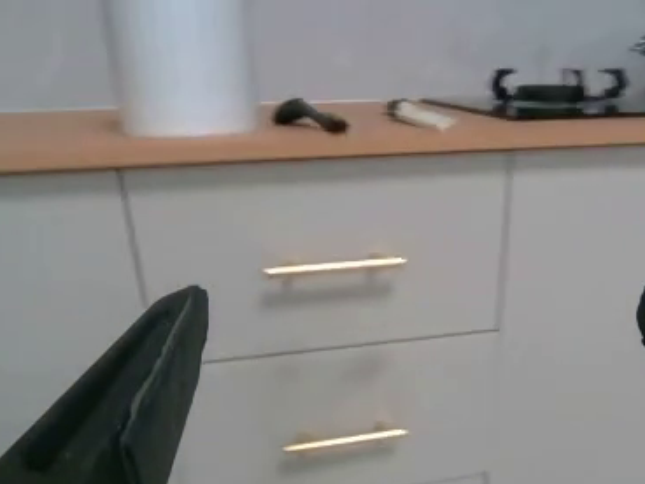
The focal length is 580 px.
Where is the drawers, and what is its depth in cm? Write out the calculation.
Position in the image: (388, 221)
Opposite edges: (145, 266), (500, 248)
Apparent span = sqrt((500 - 145)^2 + (266 - 248)^2) = 355 px
Actual span ≈ 39.2 cm
Distance = focal length * actual span / apparent span = 580 * 39.2 / 355 = 64.0 cm
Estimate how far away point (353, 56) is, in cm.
106.9
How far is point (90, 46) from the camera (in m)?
0.960
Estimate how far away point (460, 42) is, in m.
1.107
